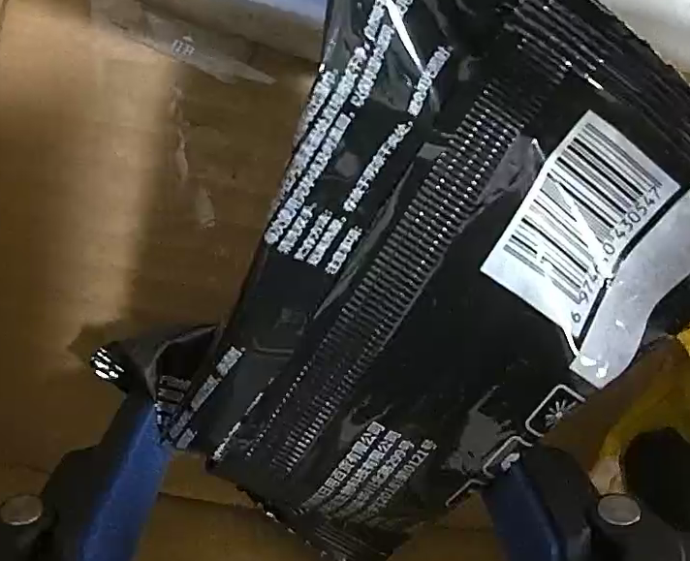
Report the depth value at the point at (600, 534). Round it. 0.08 meters
Need to know the nearer one: the point at (180, 209) or the point at (635, 427). the point at (180, 209)
Which one is closer up, the point at (106, 171) or the point at (675, 144)? the point at (675, 144)
What's the depth to the point at (561, 268)? Round it. 0.08 meters
Guess how far the point at (541, 455) is from the lens. Round it. 0.10 meters
